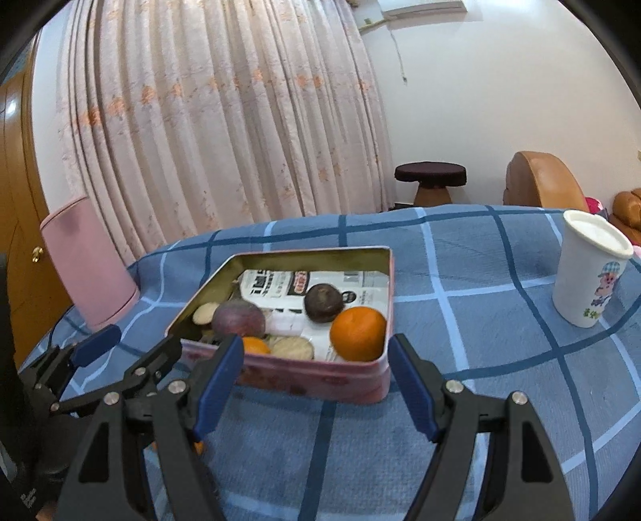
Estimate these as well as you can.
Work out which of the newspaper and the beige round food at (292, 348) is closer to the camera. the beige round food
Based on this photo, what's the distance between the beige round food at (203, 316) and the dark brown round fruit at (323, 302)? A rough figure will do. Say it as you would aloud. one hundred twenty-six millimetres
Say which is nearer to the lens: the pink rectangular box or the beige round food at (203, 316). the pink rectangular box
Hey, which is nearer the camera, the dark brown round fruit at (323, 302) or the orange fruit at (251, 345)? the orange fruit
